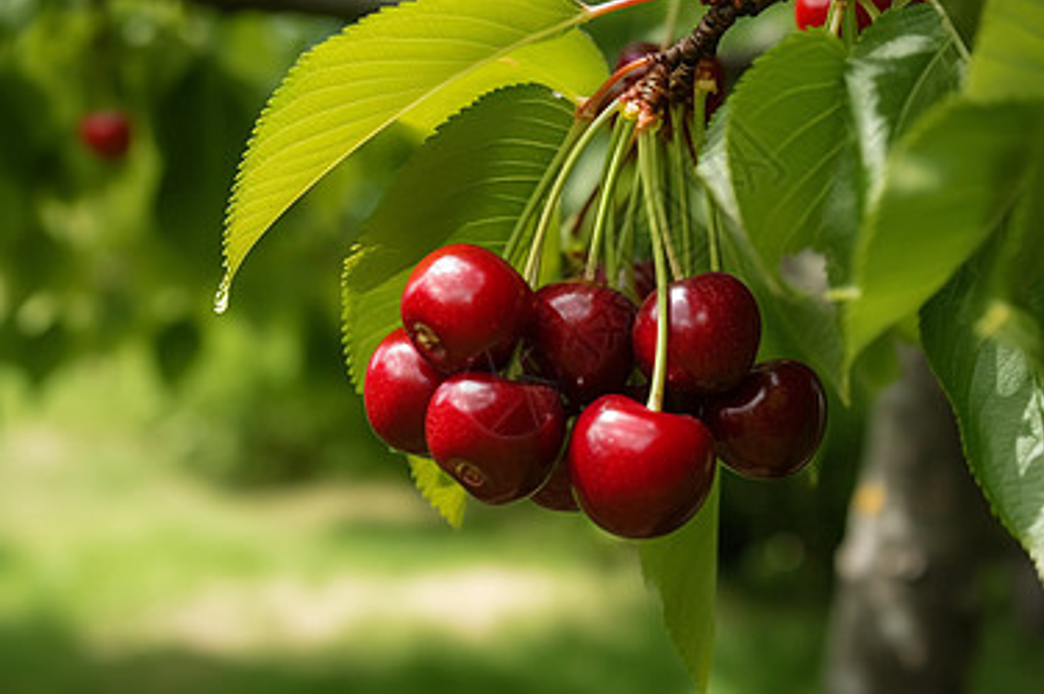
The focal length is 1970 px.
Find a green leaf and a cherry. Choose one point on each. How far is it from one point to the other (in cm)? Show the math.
Green leaf: pixel (403, 87), depth ≈ 33.8 cm
Cherry: pixel (640, 467), depth ≈ 31.6 cm
Difference in the image plane ≈ 7.5 cm
Depth difference = 33.8 - 31.6 = 2.2 cm
Straight-line distance = sqrt(difference in the image plane^2 + depth difference^2) = sqrt(7.5^2 + 2.2^2) = 7.8 cm
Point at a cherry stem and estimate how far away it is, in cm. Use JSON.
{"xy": [659, 267], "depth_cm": 33.2}
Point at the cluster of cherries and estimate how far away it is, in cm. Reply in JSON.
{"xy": [587, 390], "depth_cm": 34.0}
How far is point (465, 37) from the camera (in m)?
0.338
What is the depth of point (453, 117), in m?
0.358
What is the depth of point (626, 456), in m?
0.318
